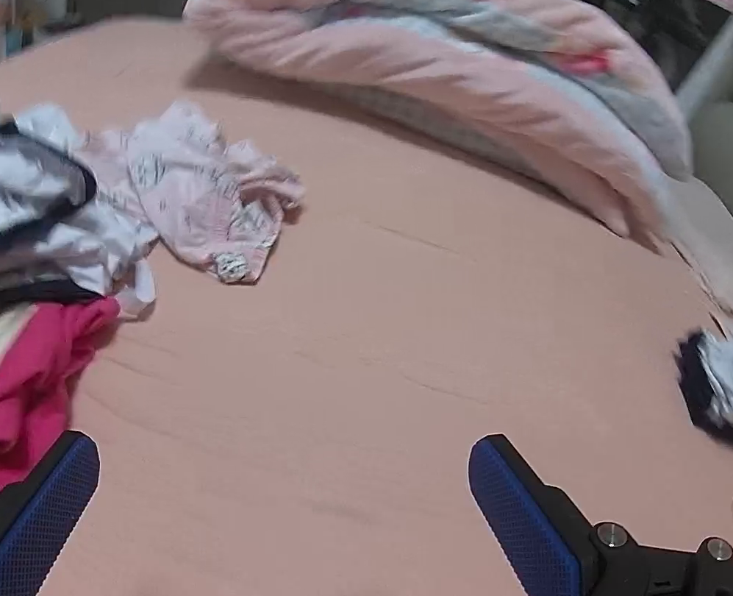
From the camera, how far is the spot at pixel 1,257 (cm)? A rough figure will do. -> 20 cm
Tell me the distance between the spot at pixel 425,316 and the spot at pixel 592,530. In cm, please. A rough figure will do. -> 34 cm
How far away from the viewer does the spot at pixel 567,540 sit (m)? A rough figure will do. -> 0.07 m
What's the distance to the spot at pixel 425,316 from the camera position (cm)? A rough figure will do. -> 41 cm
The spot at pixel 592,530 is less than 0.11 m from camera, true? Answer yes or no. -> Yes
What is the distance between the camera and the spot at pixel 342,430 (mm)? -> 302 mm
